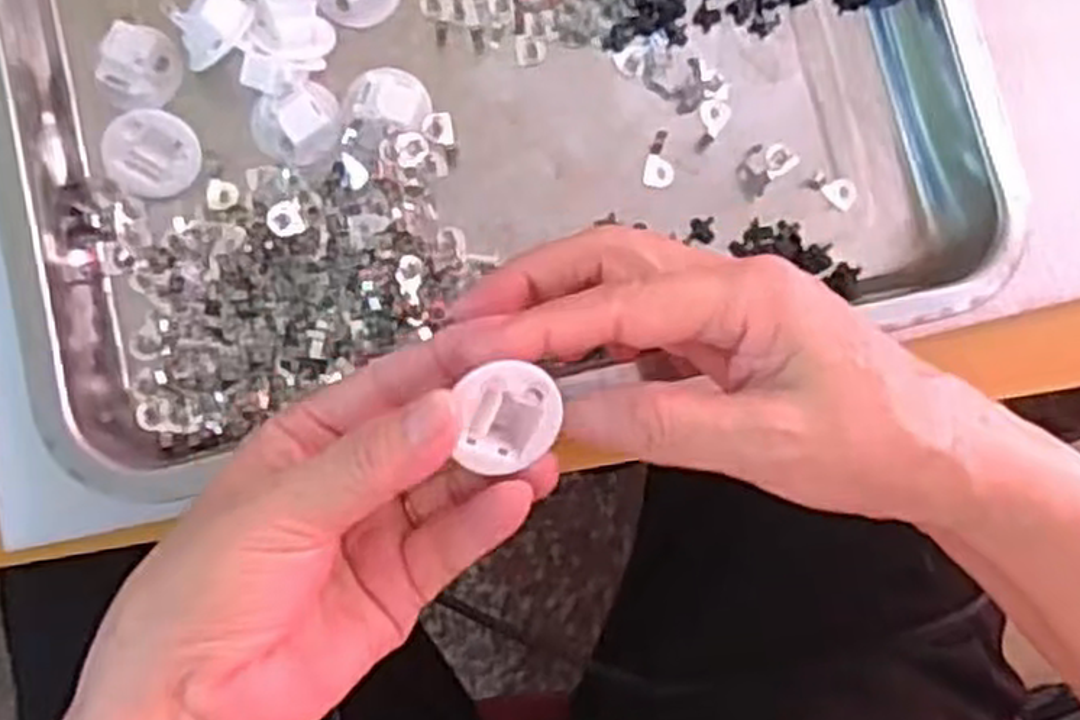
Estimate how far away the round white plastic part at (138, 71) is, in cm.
40.5
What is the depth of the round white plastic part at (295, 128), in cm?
41.0
